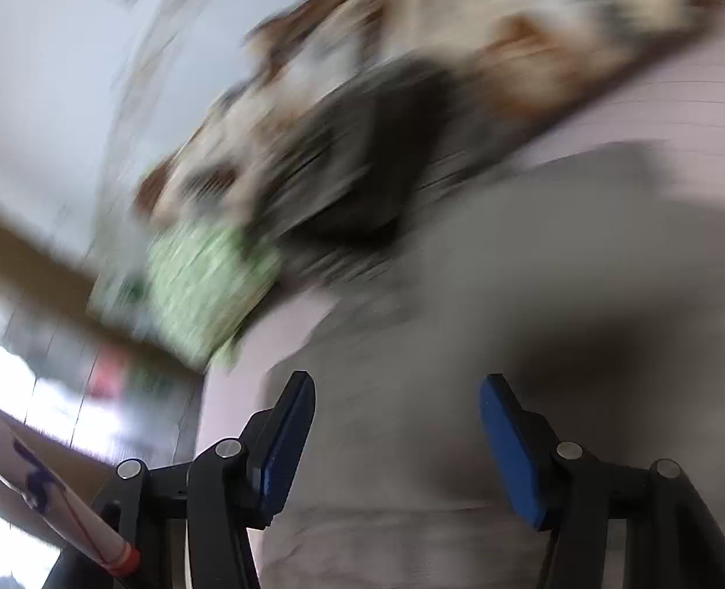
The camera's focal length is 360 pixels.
[INFO] the spot at pixel (517, 237) minus the jacket at (546, 304) depth: 2 inches
[INFO] the spot at pixel (635, 436) z distance from camera: 6 inches
[INFO] straight-line distance the jacket at (546, 304) to the spot at pixel (517, 237): 3 inches
